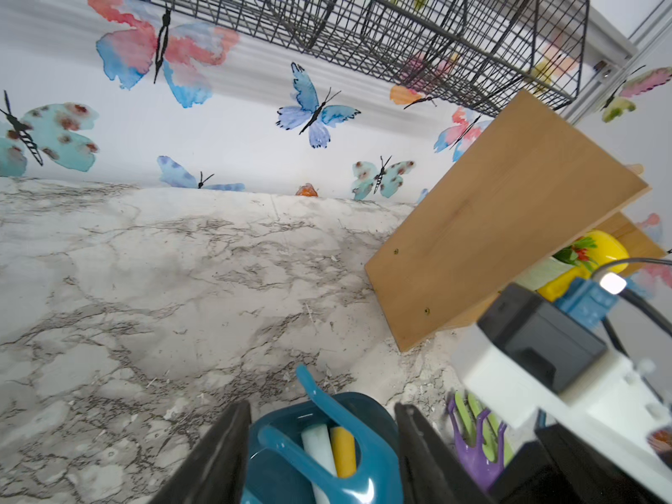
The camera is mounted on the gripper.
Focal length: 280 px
What's the depth of the spot at pixel (x=359, y=238) in this frame? I need it in m.

0.540 m

From the camera, how far is the spot at pixel (x=116, y=116)? I need it in m.

0.341 m

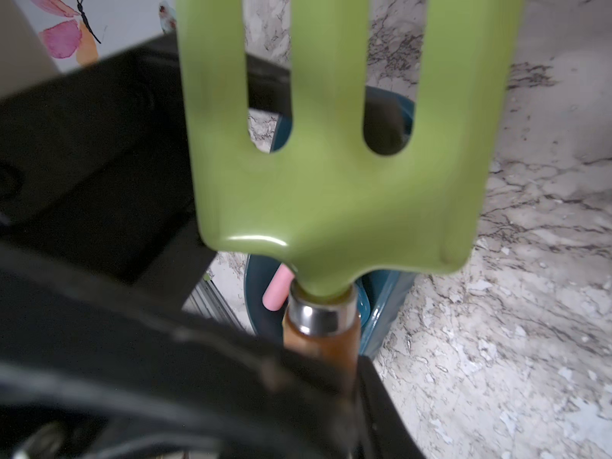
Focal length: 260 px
What's the depth of the spot at pixel (x=585, y=22) in this frame? I need it in m.

0.132 m

From the camera, how far is the spot at pixel (x=602, y=387)? I need it in m.

0.133 m

